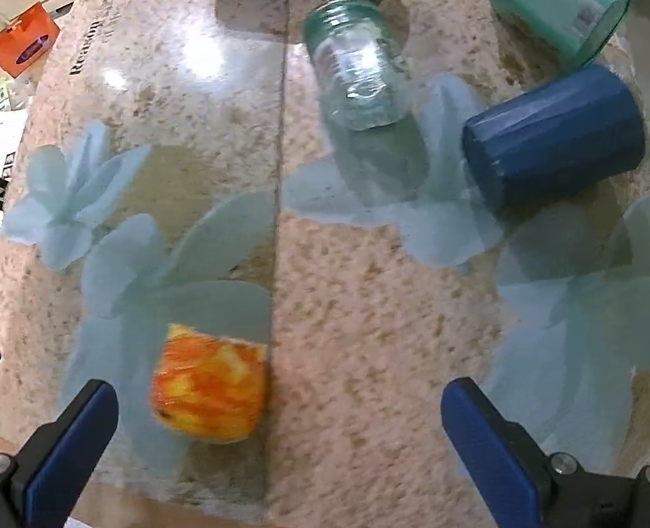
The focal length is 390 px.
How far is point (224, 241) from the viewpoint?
0.266 metres

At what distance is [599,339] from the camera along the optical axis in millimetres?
215

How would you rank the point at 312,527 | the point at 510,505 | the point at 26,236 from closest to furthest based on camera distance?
the point at 510,505
the point at 312,527
the point at 26,236

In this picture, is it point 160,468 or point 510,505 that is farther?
point 160,468

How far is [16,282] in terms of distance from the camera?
29.6 centimetres

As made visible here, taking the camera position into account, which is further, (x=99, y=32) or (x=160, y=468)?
(x=99, y=32)

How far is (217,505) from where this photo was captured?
23.3 centimetres

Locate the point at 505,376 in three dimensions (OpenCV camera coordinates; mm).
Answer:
(118, 71, 223)

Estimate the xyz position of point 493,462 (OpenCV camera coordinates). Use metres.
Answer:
(0.044, 0.050, 0.082)

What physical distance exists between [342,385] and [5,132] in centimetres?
100.7

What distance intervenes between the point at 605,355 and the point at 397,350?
6.09 inches

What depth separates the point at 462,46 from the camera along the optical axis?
26.7 cm

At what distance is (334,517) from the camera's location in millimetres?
221

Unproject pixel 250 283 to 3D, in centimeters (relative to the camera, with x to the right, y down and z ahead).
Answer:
(-5.0, 1.3, 25.8)

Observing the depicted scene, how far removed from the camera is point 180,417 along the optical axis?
18.2 cm

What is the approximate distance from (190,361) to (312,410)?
9.0cm

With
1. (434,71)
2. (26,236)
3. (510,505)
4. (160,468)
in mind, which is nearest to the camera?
(510,505)

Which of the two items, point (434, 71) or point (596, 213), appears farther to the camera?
point (434, 71)

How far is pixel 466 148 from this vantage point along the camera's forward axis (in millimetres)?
230

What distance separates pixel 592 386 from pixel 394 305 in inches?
6.20

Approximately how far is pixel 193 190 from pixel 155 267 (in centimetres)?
6.6

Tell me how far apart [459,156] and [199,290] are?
0.207 meters

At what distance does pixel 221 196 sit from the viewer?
0.273 m
